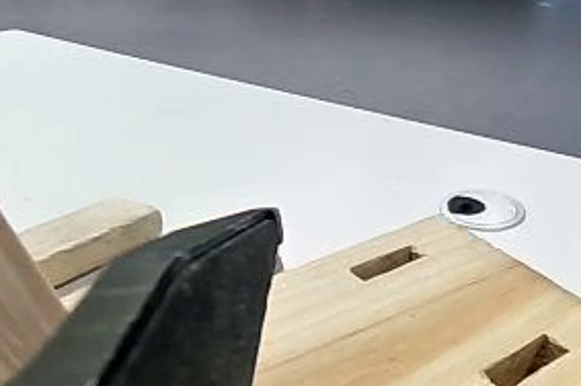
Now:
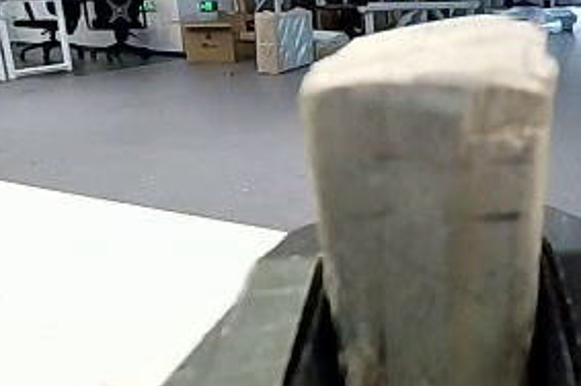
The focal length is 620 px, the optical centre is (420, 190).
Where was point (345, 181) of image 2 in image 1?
moved
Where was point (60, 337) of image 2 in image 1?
[151, 172]
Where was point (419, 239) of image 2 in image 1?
moved
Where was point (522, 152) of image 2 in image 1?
moved
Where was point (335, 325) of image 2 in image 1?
on the gripper
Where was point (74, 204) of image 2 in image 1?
[149, 65]
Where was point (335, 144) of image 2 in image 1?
moved
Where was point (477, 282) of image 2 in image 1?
moved
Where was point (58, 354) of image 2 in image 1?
[151, 184]
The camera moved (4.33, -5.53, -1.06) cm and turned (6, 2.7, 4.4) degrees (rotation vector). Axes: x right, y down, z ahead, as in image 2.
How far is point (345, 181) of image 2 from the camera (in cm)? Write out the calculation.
Same point in image 1: it moved, so can't triangulate
Estimated depth ≈ 6.2 cm
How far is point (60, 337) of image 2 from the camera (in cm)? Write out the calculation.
Same point in image 1: (151, 172)
Lens distortion: small
Without the rotation = (151, 172) rotated by (-6, -2.7, -4.4) degrees = (116, 260)
Shift in y = 260 - 337 = -77 px
Pixels from centre = 260 - 190 = 70 px
Depth = (focal length · move down - pixels from centre · move ahead) / shift = (620 · (-5.53) - 70 · (-1.06)) / (-77) = (-3428.6 - (-74.2)) / (-77) = -3354.4 / (-77) = 43.6 cm
